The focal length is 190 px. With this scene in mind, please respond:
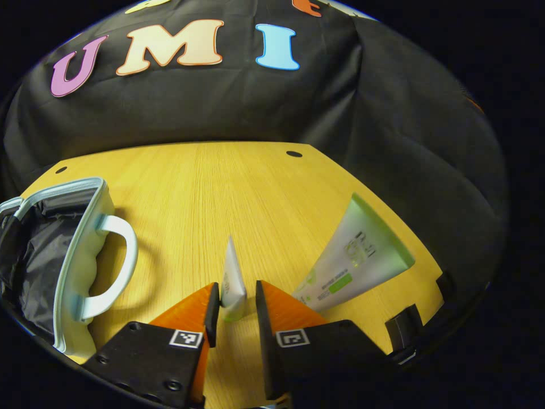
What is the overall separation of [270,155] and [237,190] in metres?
0.240

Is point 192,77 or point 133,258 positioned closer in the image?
point 133,258

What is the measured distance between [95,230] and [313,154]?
2.083 ft

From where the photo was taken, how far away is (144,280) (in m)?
0.149

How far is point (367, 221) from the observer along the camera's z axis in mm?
84

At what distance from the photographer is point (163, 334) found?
5.2 cm

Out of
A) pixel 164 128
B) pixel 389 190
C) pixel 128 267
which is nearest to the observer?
pixel 128 267

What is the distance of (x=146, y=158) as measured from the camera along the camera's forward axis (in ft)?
1.343

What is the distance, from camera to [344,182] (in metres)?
0.457

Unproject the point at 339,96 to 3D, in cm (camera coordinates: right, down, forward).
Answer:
(30.7, -50.1, 59.7)

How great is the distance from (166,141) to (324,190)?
0.541 m

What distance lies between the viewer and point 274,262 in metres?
0.215

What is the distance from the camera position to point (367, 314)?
0.167 meters

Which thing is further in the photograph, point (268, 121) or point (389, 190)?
point (389, 190)

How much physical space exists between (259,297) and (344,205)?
11.63 inches

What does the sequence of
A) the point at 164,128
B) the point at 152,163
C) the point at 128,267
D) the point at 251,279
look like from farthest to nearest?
the point at 164,128
the point at 152,163
the point at 251,279
the point at 128,267

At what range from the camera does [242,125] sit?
0.577 metres

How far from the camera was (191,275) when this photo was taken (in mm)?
174

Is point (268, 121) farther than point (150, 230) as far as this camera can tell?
Yes

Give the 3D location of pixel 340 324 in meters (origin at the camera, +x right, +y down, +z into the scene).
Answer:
(0.039, 0.069, 0.070)

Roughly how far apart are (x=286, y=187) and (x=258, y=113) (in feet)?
1.238

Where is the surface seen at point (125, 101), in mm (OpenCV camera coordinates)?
(-457, -400, 353)

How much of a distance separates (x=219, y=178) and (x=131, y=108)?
1.492 feet
